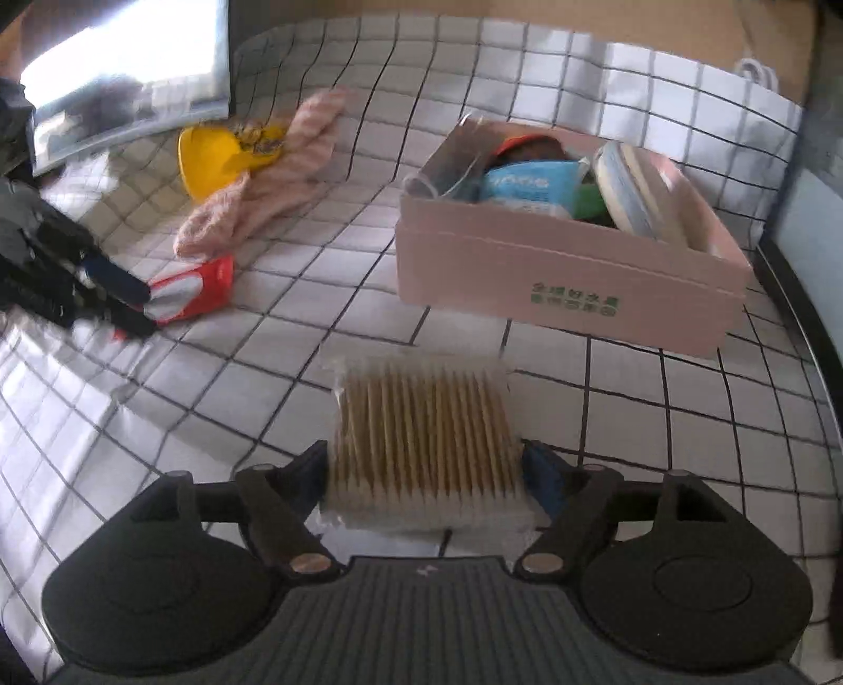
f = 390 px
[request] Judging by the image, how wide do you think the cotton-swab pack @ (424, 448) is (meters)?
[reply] 0.064 meters.
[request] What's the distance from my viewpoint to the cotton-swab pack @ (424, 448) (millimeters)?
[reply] 124 millimeters.
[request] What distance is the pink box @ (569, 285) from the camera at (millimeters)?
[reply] 198 millimeters.
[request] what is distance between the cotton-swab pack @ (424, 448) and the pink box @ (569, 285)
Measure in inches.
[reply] 5.0 inches.
